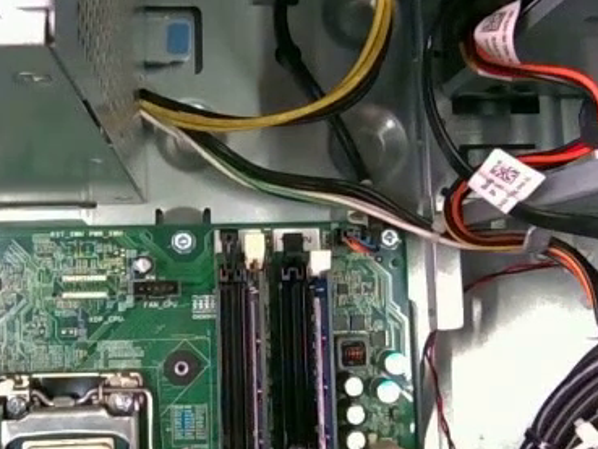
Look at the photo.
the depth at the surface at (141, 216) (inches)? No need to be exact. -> The depth is 9 in.
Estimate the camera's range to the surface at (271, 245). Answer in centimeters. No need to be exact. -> Approximately 22 cm.
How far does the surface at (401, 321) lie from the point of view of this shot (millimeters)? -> Roughly 231 mm.
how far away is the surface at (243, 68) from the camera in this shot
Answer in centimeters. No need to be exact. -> The depth is 24 cm.
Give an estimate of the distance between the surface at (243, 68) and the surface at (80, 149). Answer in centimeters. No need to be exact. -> Roughly 11 cm in a straight line.
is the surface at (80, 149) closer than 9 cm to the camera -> No.
